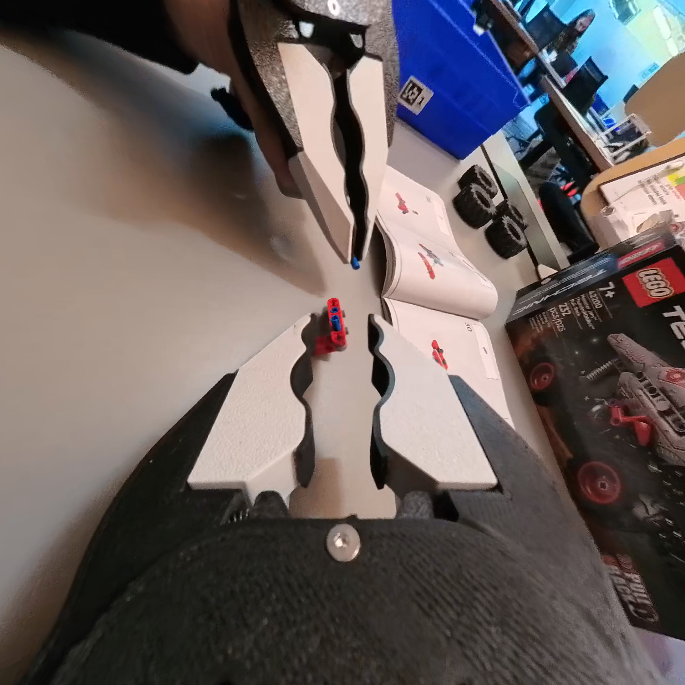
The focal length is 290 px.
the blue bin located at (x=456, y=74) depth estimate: 0.354 m
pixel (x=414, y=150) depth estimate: 0.387 m
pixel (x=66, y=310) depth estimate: 0.123 m
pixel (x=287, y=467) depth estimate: 0.069 m
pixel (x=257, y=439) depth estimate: 0.072 m
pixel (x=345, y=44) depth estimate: 0.146 m
